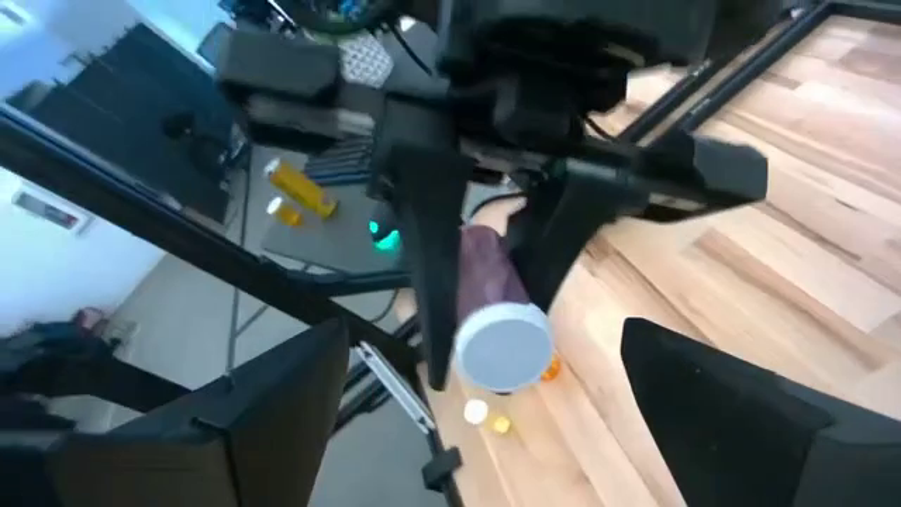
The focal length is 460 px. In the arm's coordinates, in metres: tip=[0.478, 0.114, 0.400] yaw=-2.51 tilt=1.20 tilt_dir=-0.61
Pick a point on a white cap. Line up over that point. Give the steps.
White cap: pixel (504, 348)
Where the gripper would land: (545, 375)
Offset right in the picture ≈ -0.007 m
Offset up in the picture ≈ 0.006 m
Picture right, in the arm's axes = (cos(yaw), sin(yaw)) = (cos(-2.51), sin(-2.51)) = (-0.807, -0.590)
Picture up, in the arm's axes = (-sin(yaw), cos(yaw)) = (0.590, -0.807)
Move = offset right · picture right + offset up · picture up = -0.007 · (-0.807, -0.590) + 0.006 · (0.590, -0.807) = (0.009, -0.001) m
Goal = tip + move = (0.478, 0.114) + (0.009, -0.001) = (0.487, 0.113) m
Distance to move = √(0.009² + (-0.001)²) = 0.009 m
Lined up to begin with (within 0.02 m)? 0.009 < 0.02, so yes
